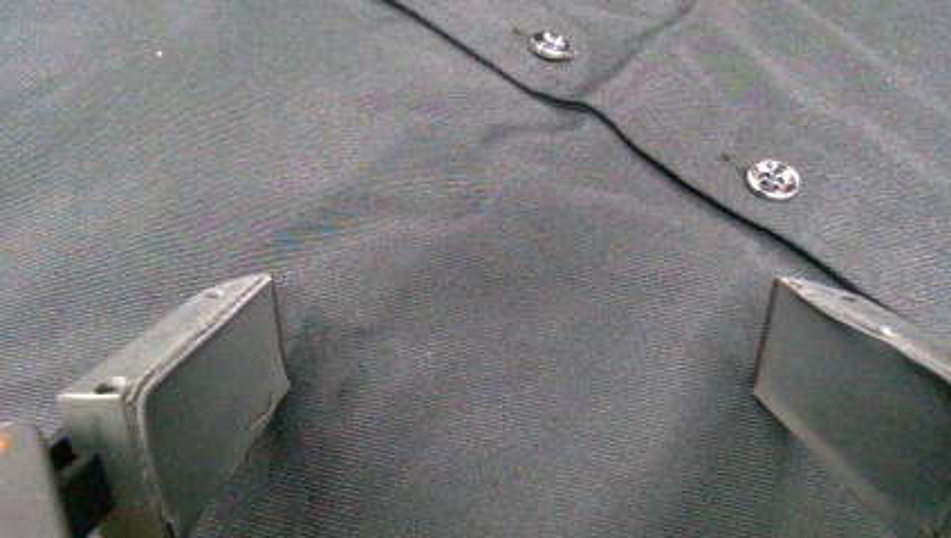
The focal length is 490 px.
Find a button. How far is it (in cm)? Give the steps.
Location: (772, 178)
Edge pixels: (748, 168), (796, 192)
Size in pixels = √((796 − 748)² + (192 − 168)²) = 54 px
Real size ≈ 1.2 cm
Depth = focal length × real size ÷ size in pixels = 490 × 1.2 ÷ 54 = 10.9 cm
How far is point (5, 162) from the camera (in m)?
0.12
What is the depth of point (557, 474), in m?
0.09
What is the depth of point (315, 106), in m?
0.12
